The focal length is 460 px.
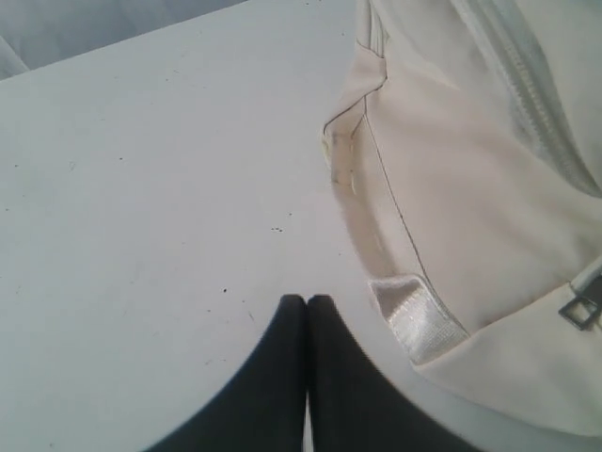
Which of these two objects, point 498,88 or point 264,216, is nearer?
point 498,88

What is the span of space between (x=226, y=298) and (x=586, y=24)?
0.23 meters

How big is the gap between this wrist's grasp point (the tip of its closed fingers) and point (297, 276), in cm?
16.8

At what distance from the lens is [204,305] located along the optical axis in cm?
29.2

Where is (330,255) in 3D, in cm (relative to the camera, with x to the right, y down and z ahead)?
(1.9, 3.2, 29.1)

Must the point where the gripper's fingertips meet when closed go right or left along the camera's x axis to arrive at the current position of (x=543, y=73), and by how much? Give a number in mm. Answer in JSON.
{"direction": "right", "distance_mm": 62}

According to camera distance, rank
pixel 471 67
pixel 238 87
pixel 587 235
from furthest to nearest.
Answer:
1. pixel 238 87
2. pixel 587 235
3. pixel 471 67

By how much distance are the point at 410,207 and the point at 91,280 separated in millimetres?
234

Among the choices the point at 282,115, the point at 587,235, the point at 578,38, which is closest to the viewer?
the point at 578,38

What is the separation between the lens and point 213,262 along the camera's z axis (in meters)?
0.32

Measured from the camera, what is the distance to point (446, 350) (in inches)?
8.21

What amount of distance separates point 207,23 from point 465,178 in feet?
1.61

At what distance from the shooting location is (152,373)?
0.878ft

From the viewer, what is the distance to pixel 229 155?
39.9 cm

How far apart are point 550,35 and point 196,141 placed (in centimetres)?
35.0

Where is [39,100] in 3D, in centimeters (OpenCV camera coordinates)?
(-33.3, -13.4, 59.8)

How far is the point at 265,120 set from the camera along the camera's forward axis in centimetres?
42.2

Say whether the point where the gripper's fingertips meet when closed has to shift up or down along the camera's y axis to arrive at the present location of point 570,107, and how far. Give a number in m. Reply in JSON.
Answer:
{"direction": "up", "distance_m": 0.056}

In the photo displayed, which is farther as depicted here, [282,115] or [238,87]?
[238,87]

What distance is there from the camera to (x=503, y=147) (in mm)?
234

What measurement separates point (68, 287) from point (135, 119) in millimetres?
215

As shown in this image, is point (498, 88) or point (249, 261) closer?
point (498, 88)

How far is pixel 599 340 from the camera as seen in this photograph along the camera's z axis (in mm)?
165

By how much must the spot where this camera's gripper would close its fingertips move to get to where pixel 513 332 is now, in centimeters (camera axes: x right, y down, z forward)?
(8.4, 1.9, 6.8)

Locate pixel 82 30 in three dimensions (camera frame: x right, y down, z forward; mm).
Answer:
(-334, -267, 717)

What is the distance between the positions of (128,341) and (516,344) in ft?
0.72

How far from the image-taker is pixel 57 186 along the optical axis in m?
0.44
